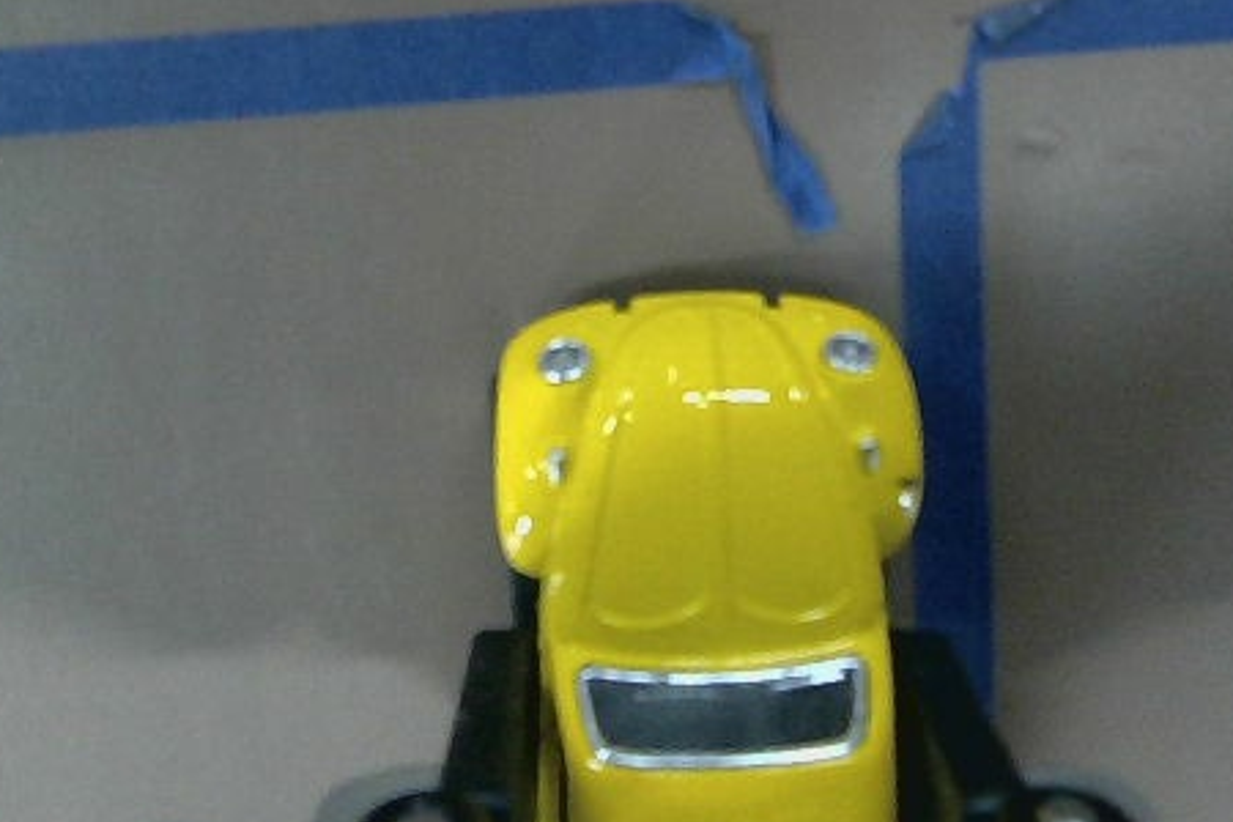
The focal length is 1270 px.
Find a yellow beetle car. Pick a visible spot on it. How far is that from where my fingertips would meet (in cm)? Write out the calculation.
Where the fingertips would meet: at (721, 693), depth ≈ 16.0 cm
Yellow beetle car: at (711, 450), depth ≈ 13.3 cm
Ahead = object depth − fingertip depth = 13.3 − 16.0 = -2.7 cm
Right of the fingertips ≈ -0.3 cm
Down from the fingertips ≈ -3.6 cm
Distance = √(ahead² + right² + down²) = √((-2.7)² + (-0.3)² + (-3.6)²) = 4.5 cm
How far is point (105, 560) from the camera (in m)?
0.159
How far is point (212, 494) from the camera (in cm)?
15.9
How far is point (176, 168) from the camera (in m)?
0.150
